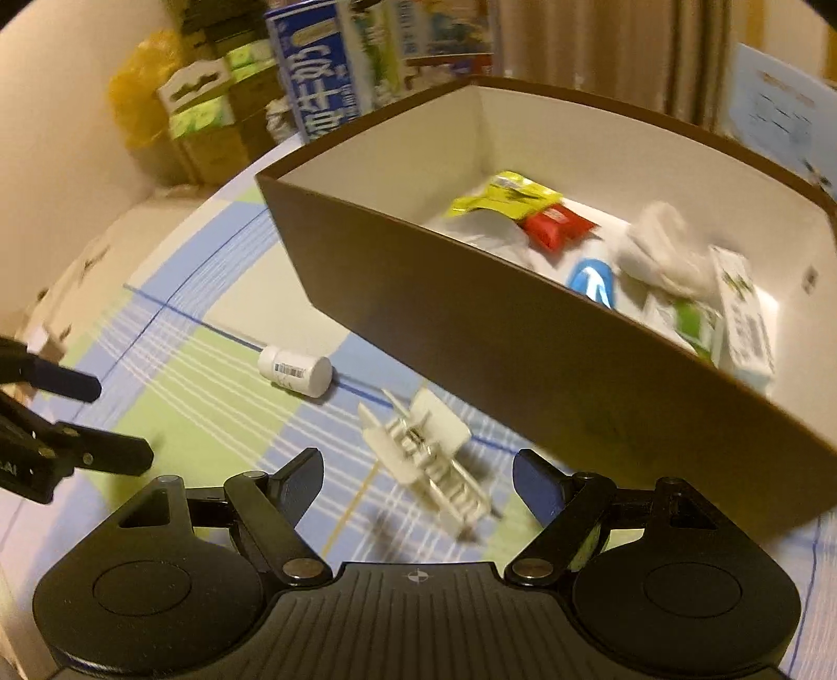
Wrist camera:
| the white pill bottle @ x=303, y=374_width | 24 mm |
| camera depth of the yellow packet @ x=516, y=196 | 325 mm |
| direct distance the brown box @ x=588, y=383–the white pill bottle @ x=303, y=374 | 168 mm |
